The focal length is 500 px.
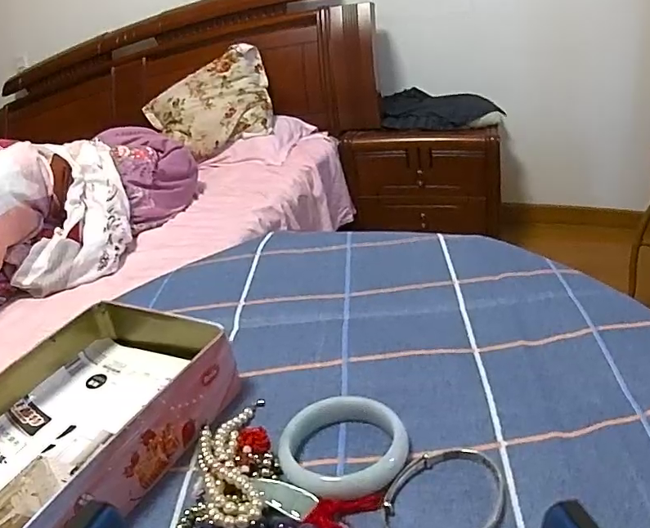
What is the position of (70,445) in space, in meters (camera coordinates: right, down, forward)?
(-0.179, 0.119, 0.302)

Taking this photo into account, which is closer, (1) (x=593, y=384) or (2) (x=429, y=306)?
(1) (x=593, y=384)

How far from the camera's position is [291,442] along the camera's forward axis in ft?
0.888

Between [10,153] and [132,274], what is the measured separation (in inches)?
17.20

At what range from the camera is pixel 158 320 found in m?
0.365

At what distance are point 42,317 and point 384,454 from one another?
0.821m

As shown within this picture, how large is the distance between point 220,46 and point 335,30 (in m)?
0.443

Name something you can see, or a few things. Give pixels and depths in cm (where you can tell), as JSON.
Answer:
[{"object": "silver bangle", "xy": [446, 503]}, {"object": "pearl strand", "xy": [225, 474]}, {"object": "open pink tin box", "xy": [172, 449], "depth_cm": 28.1}, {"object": "blue checked tablecloth", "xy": [548, 376], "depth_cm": 29.9}, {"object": "pale jade bangle", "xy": [343, 445]}]

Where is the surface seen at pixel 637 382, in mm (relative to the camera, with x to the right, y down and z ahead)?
(203, 68, 274)

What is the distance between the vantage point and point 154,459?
0.875 ft

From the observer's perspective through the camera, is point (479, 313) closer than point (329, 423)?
No

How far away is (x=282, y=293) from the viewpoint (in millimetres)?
440

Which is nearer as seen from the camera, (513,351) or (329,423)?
(329,423)

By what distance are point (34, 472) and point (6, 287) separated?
83.8 centimetres

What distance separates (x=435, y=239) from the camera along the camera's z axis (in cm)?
49.5

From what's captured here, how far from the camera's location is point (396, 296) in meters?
0.412

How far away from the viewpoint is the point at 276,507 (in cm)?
23.5

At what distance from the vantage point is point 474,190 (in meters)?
1.613
